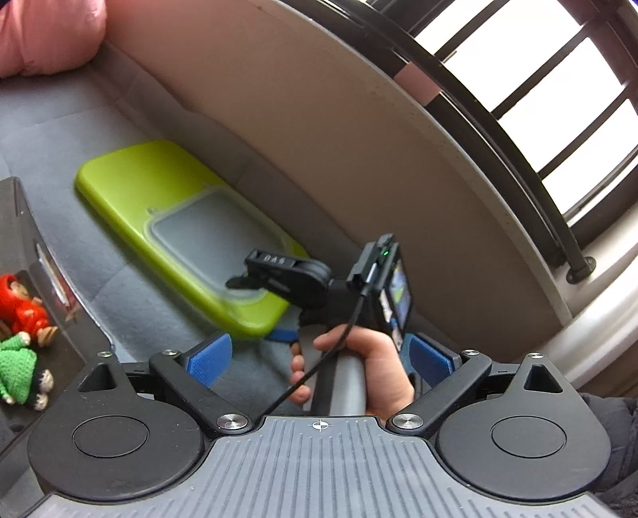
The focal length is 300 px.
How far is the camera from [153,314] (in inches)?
12.70

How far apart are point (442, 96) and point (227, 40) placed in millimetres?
404

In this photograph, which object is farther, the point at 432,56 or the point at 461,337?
the point at 461,337

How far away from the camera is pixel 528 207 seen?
0.471 meters

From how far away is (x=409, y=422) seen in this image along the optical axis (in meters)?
0.062

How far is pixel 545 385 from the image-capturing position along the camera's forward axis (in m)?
0.071

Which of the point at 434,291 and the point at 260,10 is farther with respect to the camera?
the point at 434,291

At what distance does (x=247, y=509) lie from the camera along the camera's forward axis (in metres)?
0.037

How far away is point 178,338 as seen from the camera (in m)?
0.329

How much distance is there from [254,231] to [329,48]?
0.334m

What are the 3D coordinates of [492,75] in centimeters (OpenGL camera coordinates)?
(32.0, 35.2, -40.8)

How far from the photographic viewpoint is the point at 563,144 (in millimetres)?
412

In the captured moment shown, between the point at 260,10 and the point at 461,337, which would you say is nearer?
the point at 260,10

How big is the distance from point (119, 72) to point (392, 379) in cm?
80.1

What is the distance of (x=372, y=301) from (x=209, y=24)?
1.885 feet

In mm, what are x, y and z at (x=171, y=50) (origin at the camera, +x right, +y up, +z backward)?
(-317, 452, -453)

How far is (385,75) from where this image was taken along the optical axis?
0.403 m
